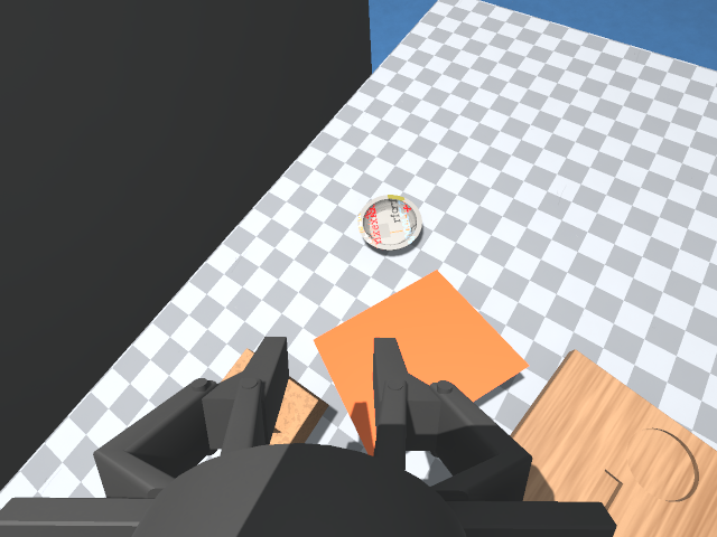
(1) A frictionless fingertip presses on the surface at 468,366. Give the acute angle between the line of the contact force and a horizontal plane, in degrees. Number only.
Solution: 70
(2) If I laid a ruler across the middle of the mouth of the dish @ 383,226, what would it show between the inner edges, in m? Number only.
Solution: 0.05
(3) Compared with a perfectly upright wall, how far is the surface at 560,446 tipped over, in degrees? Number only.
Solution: 90
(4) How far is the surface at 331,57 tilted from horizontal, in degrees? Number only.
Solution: 90
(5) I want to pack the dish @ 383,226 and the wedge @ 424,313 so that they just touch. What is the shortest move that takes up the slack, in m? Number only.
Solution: 0.03
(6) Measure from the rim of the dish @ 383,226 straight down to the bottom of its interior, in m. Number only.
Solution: 0.01
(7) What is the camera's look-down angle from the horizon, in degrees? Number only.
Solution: 66
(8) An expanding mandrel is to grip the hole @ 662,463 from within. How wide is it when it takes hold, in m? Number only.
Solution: 0.04
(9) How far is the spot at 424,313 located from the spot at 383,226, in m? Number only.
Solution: 0.09
